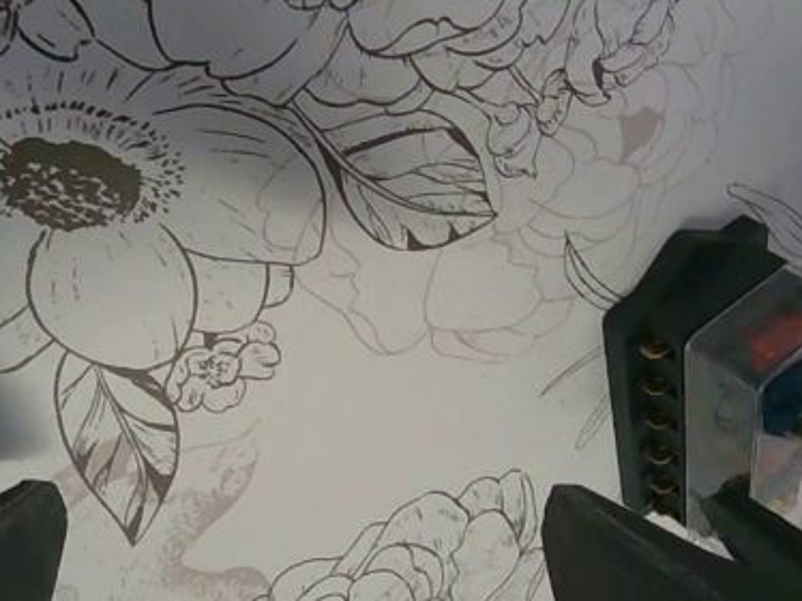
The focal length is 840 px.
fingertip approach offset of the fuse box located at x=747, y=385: 5.2 cm.
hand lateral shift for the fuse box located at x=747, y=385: 11.4 cm to the right.
